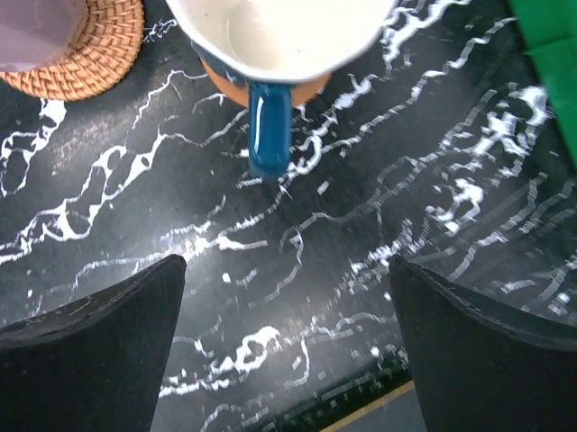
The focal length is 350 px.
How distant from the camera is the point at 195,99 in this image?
0.748ft

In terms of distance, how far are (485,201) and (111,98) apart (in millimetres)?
277

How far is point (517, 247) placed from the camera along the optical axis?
0.941 ft

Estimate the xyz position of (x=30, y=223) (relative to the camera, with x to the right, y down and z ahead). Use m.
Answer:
(-0.172, 0.002, 0.230)

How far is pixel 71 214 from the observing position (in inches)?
9.14

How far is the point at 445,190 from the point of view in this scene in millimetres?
267

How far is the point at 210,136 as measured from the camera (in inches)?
9.22

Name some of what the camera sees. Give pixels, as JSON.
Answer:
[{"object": "dark blue cup", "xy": [279, 36]}, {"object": "orange-brown coaster", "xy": [225, 85]}]

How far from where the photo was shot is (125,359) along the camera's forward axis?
95 mm

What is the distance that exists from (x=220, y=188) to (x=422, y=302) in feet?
0.545

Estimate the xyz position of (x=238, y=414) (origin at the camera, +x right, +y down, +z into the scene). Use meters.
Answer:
(-0.043, 0.157, 0.283)

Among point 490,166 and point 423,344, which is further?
point 490,166

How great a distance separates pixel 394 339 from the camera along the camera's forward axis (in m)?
0.289

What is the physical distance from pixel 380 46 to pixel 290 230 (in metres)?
0.141

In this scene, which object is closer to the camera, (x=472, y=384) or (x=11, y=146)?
(x=472, y=384)

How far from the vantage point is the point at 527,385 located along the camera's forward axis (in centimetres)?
6.3

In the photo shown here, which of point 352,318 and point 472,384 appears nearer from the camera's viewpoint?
point 472,384

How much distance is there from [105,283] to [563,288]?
1.214 ft
